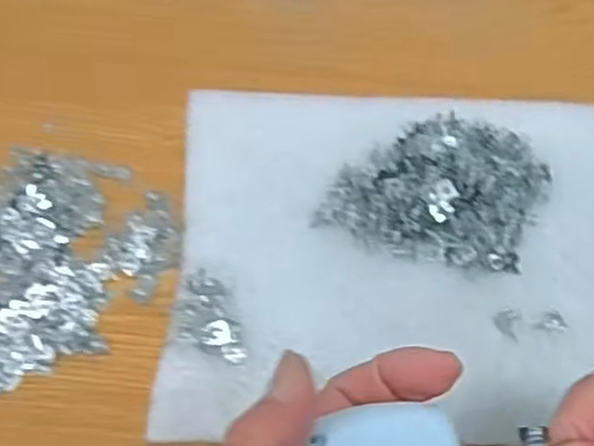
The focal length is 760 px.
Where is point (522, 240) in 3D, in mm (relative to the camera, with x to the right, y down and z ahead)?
(110, 9, 358)

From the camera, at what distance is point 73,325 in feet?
1.149

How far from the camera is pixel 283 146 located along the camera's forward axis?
392 millimetres

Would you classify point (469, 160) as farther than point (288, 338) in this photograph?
Yes

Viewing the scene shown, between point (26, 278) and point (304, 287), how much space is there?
0.423 feet

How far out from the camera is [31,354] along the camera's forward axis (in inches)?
13.52

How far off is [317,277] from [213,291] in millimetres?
48

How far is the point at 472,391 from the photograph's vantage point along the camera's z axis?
12.64 inches

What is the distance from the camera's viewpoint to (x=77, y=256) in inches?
14.53

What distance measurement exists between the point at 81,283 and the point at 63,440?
0.238 feet

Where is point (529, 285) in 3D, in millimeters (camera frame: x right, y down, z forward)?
(111, 30, 349)

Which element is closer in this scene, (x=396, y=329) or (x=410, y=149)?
(x=396, y=329)

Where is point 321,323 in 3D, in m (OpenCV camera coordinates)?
(0.012, 0.046, 0.341)

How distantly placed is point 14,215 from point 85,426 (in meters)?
0.112

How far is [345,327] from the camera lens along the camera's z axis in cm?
33.9

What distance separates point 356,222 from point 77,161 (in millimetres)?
148

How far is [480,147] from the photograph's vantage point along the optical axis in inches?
14.88

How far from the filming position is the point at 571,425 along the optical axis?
0.204 m

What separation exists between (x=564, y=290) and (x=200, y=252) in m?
0.173

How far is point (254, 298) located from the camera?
0.348 metres
